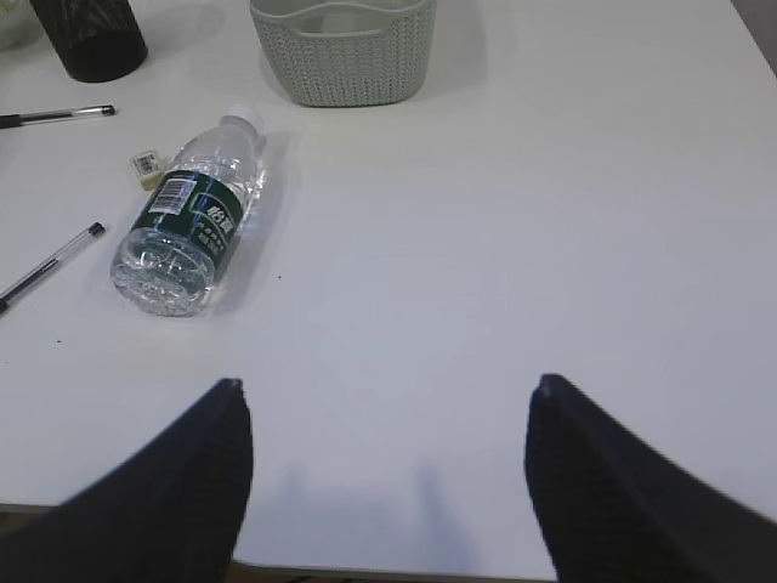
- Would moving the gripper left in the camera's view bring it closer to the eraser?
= yes
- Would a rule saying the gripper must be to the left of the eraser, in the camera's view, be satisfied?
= no
